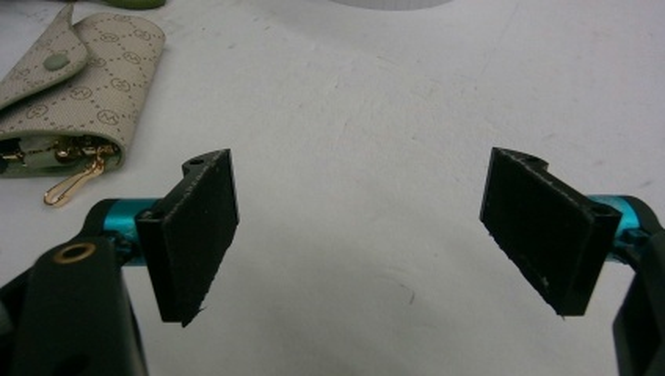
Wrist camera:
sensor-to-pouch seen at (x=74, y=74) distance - 6.3 in
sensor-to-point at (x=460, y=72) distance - 8.6 in
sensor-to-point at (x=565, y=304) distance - 2.9 in
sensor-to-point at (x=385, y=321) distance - 4.9 in
